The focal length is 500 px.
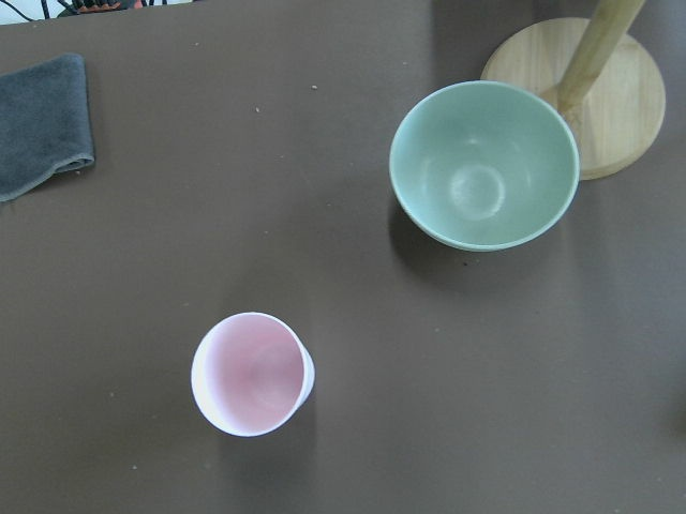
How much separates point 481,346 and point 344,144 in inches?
8.16

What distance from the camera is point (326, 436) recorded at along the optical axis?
1.241 feet

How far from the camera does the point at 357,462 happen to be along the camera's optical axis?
371 mm

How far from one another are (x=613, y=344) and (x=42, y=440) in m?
0.46

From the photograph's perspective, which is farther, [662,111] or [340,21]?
[340,21]

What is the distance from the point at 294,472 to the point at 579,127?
1.165 feet

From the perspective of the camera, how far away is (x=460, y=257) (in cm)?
40.1

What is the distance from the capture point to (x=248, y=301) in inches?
16.27

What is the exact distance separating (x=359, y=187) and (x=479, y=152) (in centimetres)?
10.3

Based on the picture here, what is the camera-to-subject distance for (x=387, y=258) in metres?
0.41

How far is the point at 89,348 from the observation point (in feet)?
1.38

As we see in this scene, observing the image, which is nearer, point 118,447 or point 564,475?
point 564,475

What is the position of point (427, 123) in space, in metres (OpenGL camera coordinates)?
(0.065, 0.104, -0.389)

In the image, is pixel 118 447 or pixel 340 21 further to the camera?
pixel 340 21

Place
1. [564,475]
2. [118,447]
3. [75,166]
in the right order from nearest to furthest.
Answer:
1. [564,475]
2. [118,447]
3. [75,166]

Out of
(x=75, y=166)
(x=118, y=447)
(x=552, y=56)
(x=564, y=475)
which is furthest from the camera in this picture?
(x=75, y=166)

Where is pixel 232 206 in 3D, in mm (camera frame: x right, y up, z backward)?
(-99, 44, -437)

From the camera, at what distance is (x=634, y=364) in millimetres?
365

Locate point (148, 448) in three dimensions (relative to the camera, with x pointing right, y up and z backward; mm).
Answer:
(-155, -153, -392)

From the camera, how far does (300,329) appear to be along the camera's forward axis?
0.40 m

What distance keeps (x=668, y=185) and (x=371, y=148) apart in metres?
0.24

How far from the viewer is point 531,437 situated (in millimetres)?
361

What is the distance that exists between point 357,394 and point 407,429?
4.6 centimetres
